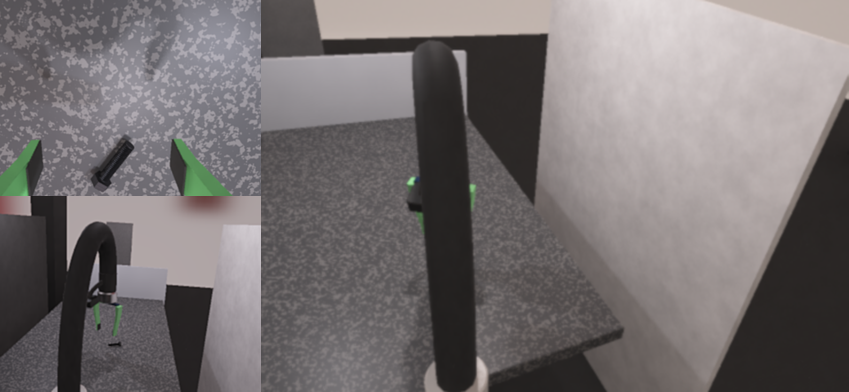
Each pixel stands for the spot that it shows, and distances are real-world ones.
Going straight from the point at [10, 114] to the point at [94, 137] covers 72 mm.
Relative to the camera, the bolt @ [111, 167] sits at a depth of 216 mm.
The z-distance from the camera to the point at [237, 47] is 199 mm.
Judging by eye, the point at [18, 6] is 176 mm from the camera.
